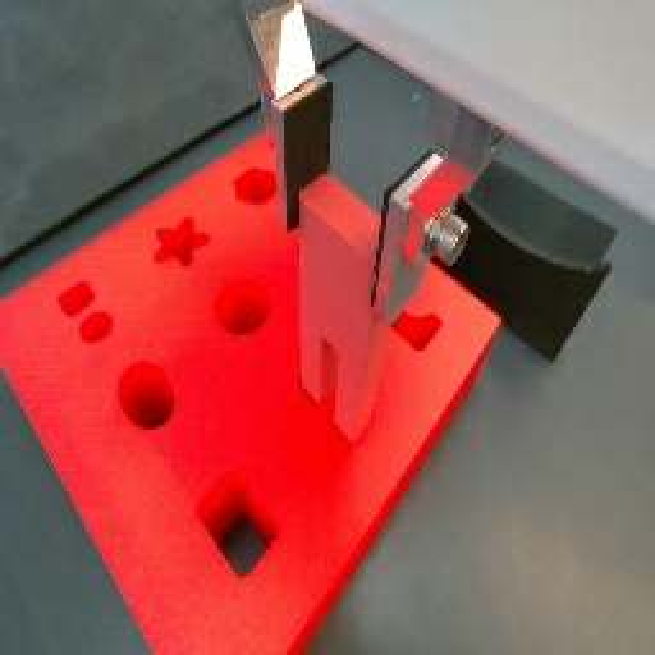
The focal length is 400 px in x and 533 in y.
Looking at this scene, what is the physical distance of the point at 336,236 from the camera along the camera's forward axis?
0.142 m

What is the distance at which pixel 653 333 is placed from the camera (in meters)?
0.317

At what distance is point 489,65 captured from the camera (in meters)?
0.067

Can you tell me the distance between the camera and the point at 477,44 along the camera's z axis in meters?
0.068

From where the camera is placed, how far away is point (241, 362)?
22.7 centimetres

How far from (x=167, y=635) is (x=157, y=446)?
66mm

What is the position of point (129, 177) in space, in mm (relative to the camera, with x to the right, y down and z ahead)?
(-179, -108, 374)

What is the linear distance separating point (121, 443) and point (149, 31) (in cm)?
32.5

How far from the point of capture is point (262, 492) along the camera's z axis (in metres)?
0.191

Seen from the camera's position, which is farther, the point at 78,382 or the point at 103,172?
the point at 103,172

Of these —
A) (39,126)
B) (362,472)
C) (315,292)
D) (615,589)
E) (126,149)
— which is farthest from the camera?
(126,149)

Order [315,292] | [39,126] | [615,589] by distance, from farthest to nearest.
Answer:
[39,126] → [615,589] → [315,292]

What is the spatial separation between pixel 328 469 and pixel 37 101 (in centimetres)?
33.8

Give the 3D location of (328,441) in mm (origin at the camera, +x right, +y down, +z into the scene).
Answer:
(5, 43, 205)

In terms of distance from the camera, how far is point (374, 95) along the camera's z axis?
0.486 meters

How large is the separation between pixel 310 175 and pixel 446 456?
0.570ft

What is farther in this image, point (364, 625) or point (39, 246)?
point (39, 246)

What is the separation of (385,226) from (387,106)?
15.99 inches

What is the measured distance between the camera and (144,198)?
371 mm

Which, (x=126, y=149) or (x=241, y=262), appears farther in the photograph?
(x=126, y=149)

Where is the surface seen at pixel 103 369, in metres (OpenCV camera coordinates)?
(-0.120, 0.016, 0.221)

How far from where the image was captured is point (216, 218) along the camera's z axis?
0.945 feet
